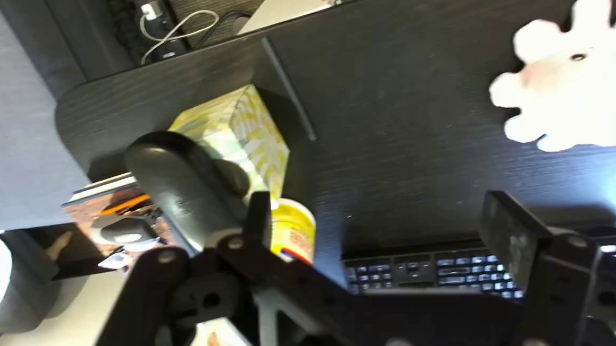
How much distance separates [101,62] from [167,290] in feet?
3.807

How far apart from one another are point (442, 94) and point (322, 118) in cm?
15.6

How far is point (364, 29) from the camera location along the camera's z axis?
0.459 meters

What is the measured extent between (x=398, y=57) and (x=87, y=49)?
0.900m

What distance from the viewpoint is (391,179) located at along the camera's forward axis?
22.59 inches

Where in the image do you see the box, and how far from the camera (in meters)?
[260, 135], 0.472 meters

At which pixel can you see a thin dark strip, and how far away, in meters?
(288, 90), 0.505 meters

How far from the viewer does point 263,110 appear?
1.690 ft

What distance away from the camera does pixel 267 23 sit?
77.7cm

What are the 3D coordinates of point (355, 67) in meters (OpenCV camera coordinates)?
(0.059, -0.132, 0.485)

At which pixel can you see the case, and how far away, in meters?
(180,182), 0.393 meters

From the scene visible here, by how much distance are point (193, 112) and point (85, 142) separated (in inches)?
8.18

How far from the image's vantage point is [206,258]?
0.381 feet

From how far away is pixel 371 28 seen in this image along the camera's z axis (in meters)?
0.458

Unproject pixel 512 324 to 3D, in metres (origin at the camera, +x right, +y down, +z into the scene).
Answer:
(0.042, 0.031, 0.081)

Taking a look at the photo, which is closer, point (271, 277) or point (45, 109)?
point (271, 277)

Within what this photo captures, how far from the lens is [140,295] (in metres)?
0.092

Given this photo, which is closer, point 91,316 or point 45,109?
point 45,109

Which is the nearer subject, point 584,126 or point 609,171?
point 584,126

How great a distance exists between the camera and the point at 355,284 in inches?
26.02
